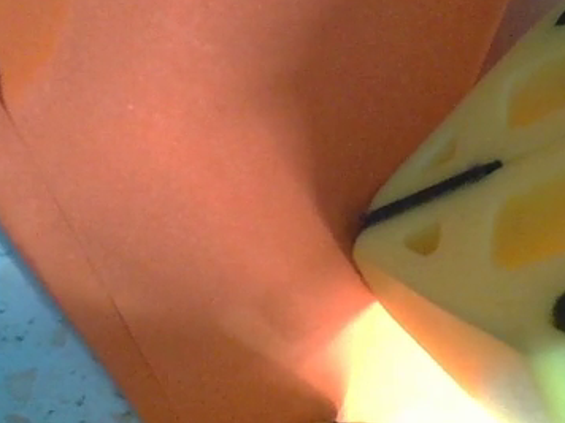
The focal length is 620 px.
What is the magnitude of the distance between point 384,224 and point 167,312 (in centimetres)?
2.8

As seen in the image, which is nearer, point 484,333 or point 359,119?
point 484,333

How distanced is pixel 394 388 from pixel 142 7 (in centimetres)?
6.6

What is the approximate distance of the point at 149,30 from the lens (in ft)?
0.209

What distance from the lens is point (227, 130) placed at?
0.231 feet

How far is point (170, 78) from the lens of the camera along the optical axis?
66mm

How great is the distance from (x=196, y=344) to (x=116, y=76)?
0.106ft

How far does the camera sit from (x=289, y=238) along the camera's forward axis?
0.255 ft

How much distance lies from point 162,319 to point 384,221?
0.097 feet

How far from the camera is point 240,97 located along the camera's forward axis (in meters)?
0.070

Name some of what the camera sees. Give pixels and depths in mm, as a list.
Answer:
- sheet (234, 91): 70 mm

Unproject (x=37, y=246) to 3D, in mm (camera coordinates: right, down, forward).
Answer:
(-25, 4, 64)

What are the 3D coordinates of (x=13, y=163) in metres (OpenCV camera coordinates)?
(-0.026, -0.004, 0.061)

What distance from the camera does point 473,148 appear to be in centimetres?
7.2

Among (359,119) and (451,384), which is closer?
(359,119)

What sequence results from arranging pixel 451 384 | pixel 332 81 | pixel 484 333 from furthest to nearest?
pixel 451 384, pixel 332 81, pixel 484 333

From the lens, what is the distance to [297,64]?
2.87 inches

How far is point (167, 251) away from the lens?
0.070 metres
